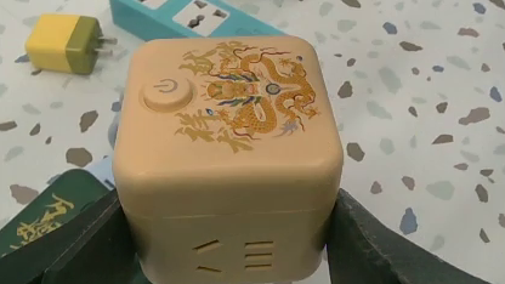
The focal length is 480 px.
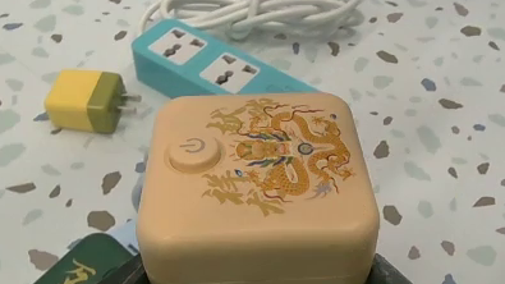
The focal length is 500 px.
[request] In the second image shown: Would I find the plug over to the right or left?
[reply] left
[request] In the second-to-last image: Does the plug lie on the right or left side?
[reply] left
